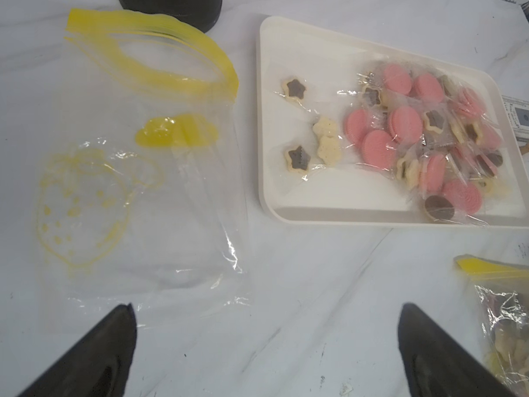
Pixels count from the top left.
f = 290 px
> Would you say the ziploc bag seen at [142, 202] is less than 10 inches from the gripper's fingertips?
Yes
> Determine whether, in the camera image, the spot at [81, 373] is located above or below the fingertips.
Below
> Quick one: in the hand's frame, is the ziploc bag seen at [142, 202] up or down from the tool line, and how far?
Down 2.3 inches
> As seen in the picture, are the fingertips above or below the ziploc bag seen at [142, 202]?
Below
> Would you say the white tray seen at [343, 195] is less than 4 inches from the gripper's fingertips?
No
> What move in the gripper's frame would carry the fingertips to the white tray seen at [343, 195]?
Right 3.2 inches, down 3.5 inches and forward 7.8 inches
